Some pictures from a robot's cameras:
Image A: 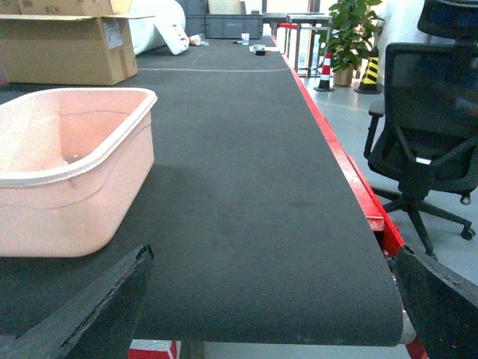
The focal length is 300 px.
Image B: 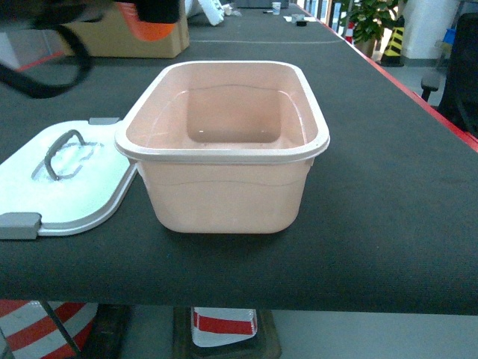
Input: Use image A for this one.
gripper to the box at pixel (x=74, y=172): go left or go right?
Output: Left.
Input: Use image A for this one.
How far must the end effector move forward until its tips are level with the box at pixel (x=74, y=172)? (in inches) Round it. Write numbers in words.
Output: Seven inches.
